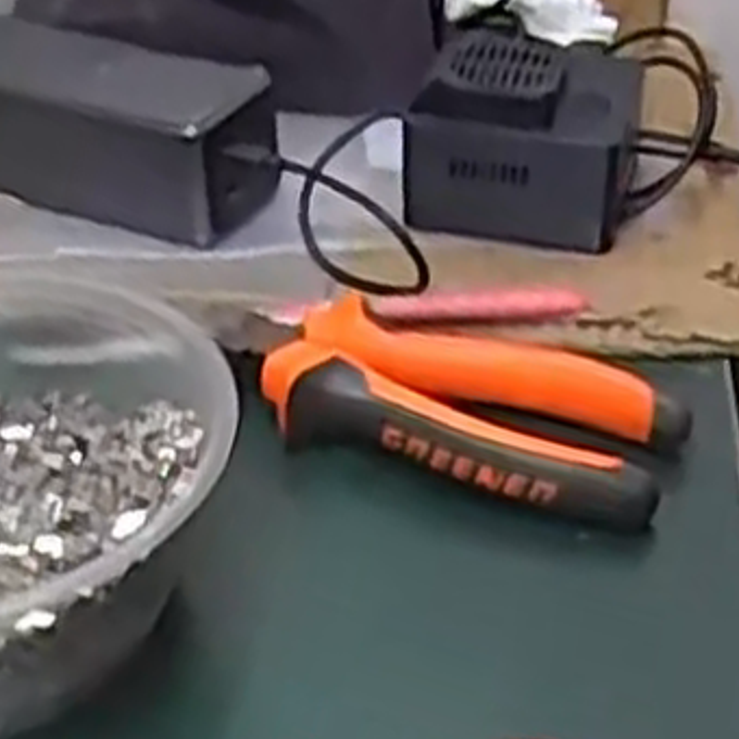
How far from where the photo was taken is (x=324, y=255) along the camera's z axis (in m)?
0.543

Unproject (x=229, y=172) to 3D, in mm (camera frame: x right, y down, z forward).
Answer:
(-49, -69, 540)

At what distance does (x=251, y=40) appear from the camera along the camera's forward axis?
0.610 metres

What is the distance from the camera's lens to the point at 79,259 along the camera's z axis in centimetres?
53.3

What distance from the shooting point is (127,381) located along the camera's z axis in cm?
50.0

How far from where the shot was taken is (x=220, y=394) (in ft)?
1.297

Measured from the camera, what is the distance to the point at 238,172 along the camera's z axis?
541mm

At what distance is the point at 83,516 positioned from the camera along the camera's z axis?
1.266ft

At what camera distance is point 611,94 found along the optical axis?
535 millimetres

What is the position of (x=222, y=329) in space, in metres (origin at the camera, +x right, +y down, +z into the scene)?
(-0.046, -0.013, 0.487)

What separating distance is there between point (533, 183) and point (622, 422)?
99 mm

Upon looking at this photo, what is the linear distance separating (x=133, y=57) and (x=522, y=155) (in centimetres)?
14.9

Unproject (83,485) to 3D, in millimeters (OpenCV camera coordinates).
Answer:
(-73, 30, 401)

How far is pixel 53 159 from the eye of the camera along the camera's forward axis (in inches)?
22.04
